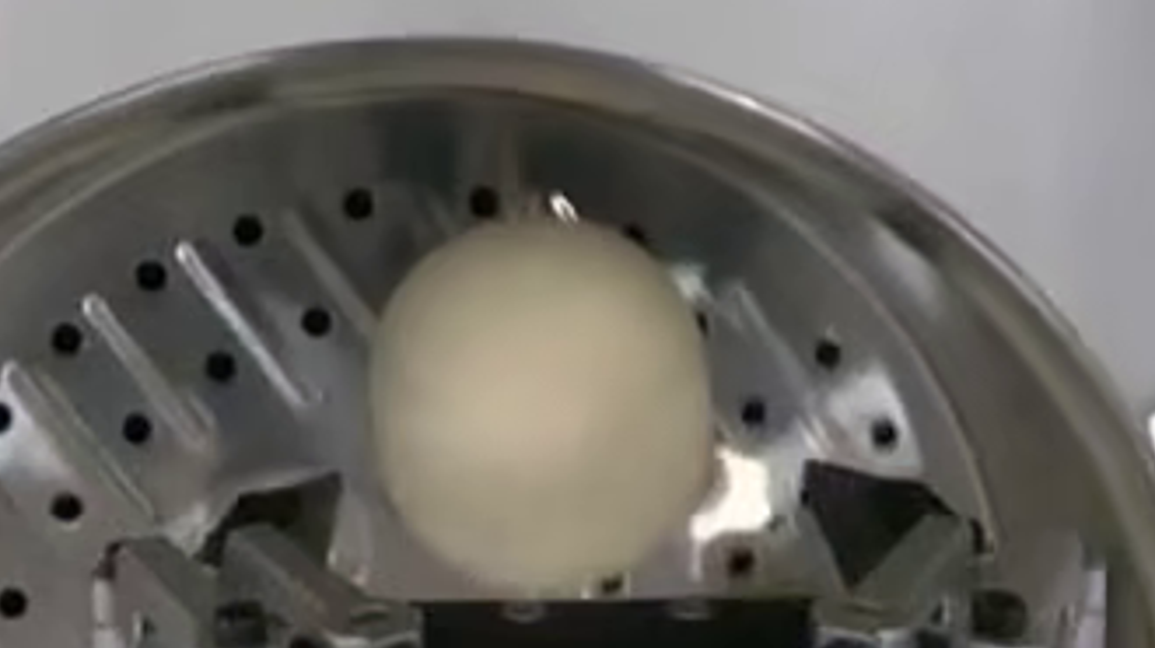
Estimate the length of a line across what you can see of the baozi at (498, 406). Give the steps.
Real span ≈ 6.9 cm
Edge pixels: (369, 406), (712, 406)
Span in the image = 712 − 369 = 343 px
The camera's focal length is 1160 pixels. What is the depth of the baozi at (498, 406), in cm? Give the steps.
Depth = focal length × real span / span in the image = 1160 × 6.9 / 343 = 23.3 cm
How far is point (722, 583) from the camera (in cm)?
27.3
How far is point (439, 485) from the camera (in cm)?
22.3
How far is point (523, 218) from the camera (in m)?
0.260
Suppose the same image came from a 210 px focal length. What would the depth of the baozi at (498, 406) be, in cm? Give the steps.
Depth = focal length × real span / span in the image = 210 × 6.9 / 343 = 4.2 cm
